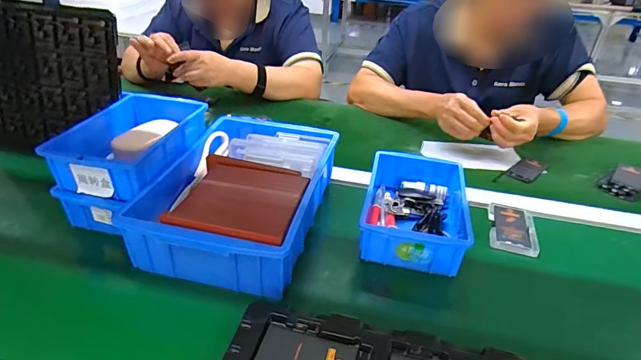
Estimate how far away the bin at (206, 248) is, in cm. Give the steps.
Edges: (116, 215), (300, 255)
Physical size ≈ 26.9 cm
Size in pixels = sqrt((300 - 116)^2 + (255 - 215)^2) = 188 px
Focal length ≈ 390 px
Depth = focal length * physical size / size in pixels = 390 * 26.9 / 188 = 55.8 cm
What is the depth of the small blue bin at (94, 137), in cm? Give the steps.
Edges: (61, 188), (201, 102)
Physical size ≈ 23.6 cm
Size in pixels = sqrt((201 - 61)^2 + (188 - 102)^2) = 164 px
Depth = focal length * physical size / size in pixels = 390 * 23.6 / 164 = 56.1 cm
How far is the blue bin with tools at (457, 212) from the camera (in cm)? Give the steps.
Edges: (416, 154), (416, 270)
Physical size ≈ 16.6 cm
Size in pixels = 270 - 154 = 116 px
Depth = focal length * physical size / size in pixels = 390 * 16.6 / 116 = 55.8 cm
